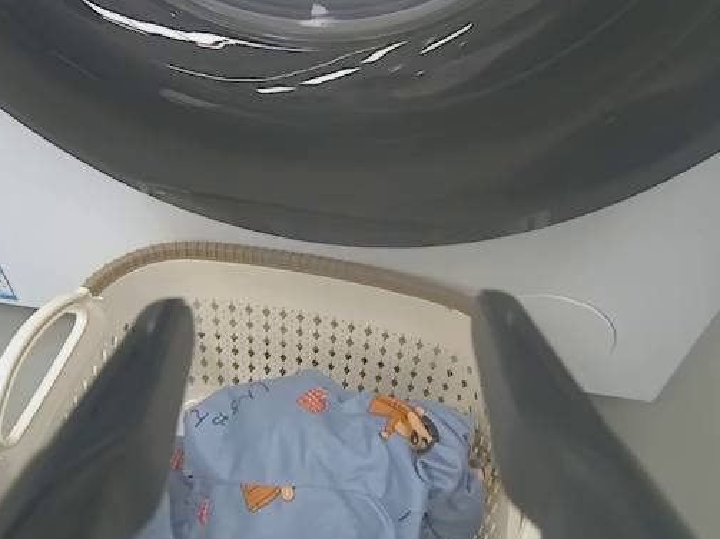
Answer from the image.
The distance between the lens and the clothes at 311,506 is 384 millimetres.
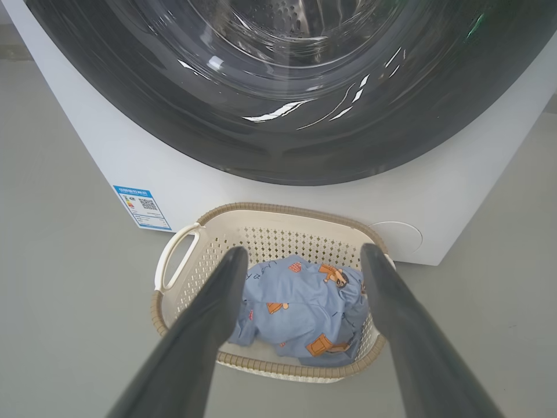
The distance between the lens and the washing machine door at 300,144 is 315 millimetres.
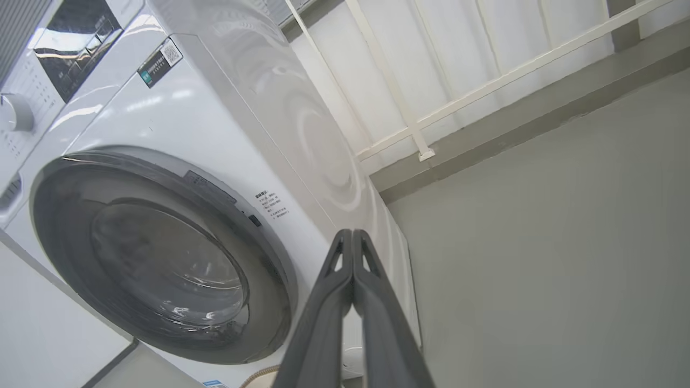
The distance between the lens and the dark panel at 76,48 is 299 millimetres.
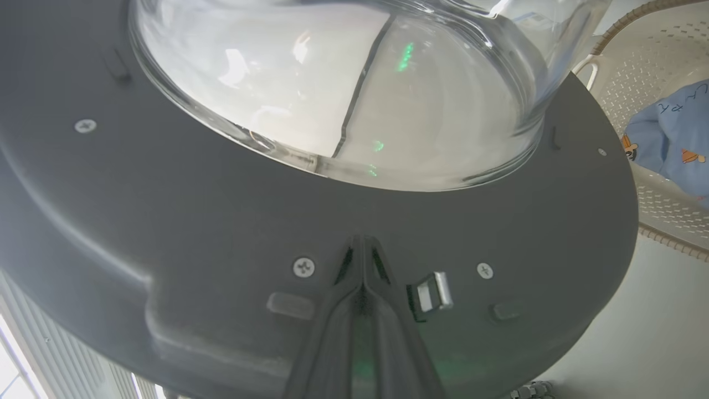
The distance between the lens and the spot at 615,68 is 337 millimetres.
